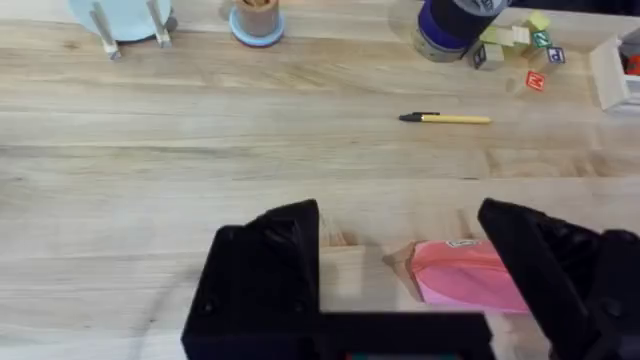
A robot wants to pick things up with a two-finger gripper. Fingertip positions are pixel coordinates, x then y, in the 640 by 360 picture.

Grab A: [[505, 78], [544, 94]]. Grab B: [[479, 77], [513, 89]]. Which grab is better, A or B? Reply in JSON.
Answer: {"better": "A", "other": "finger_hits_object"}

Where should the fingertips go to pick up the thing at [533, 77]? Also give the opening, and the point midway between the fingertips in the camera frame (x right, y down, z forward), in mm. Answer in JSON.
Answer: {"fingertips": [[510, 82], [538, 94]], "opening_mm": 50, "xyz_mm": [332, -152, 582]}

